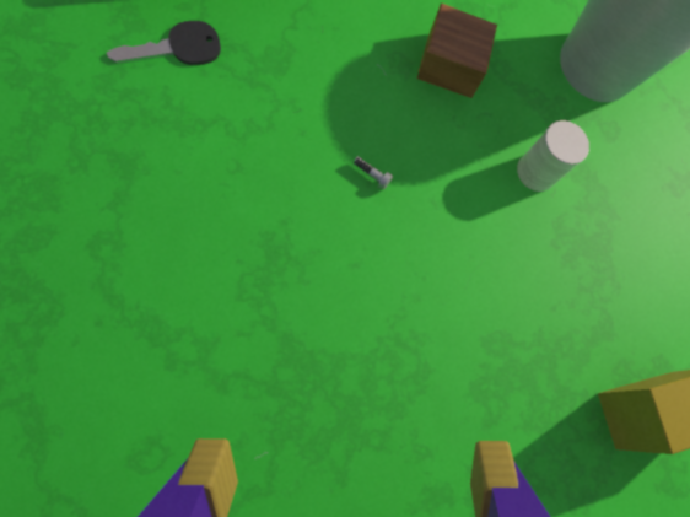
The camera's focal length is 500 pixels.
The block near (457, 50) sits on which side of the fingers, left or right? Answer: right
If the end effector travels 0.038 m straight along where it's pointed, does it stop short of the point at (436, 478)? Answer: yes
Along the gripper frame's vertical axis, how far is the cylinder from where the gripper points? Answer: up by 0.040 m
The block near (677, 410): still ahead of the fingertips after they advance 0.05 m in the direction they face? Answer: yes
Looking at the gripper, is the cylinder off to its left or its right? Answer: right
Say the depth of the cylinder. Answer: about 0.258 m
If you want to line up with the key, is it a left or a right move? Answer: left
